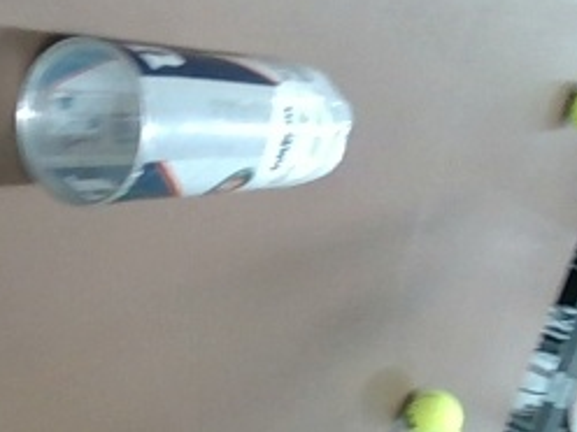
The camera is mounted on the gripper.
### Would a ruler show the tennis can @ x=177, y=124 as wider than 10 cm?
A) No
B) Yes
A

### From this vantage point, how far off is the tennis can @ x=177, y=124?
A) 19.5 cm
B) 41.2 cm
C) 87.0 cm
B

